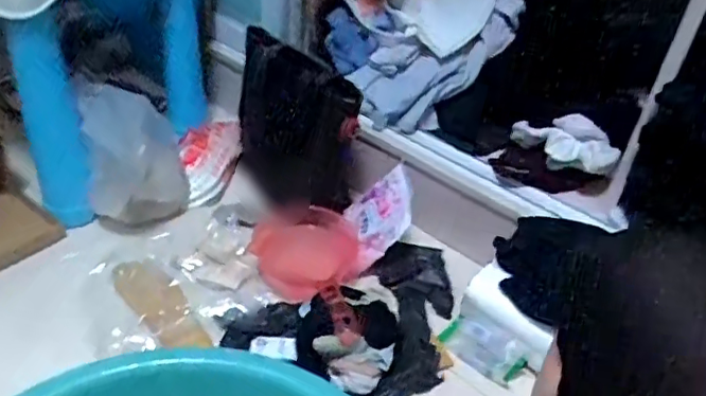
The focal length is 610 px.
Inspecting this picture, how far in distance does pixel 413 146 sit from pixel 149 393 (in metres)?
0.56

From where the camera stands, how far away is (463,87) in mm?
993

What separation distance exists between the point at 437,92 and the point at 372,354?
0.47 m

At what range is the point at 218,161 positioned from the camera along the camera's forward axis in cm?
106.6

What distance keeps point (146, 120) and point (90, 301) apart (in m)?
0.28

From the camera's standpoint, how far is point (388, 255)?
0.90m

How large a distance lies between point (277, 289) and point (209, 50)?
571 millimetres

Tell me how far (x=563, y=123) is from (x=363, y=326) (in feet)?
1.32

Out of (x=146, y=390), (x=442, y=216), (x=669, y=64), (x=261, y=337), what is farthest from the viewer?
(x=442, y=216)

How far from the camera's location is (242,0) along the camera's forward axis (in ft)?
3.62

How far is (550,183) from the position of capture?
886 millimetres

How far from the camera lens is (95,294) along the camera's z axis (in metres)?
0.82

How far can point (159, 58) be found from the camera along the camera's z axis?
1054 mm

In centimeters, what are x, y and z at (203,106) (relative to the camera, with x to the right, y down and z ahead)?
(-27.0, -16.5, 109.6)

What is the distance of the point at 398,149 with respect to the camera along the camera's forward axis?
974mm

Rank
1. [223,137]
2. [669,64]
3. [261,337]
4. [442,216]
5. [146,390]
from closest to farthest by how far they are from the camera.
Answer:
1. [146,390]
2. [669,64]
3. [261,337]
4. [442,216]
5. [223,137]

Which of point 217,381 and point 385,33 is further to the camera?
point 385,33

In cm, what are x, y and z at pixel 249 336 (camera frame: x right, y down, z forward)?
(-13.7, 18.4, 80.7)

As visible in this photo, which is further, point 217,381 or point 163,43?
point 163,43

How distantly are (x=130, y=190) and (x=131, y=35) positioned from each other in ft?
0.94

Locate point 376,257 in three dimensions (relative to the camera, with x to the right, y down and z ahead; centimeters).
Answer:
(3.6, 8.9, 90.5)

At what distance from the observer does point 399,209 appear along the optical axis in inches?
36.10

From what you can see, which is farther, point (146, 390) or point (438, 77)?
point (438, 77)
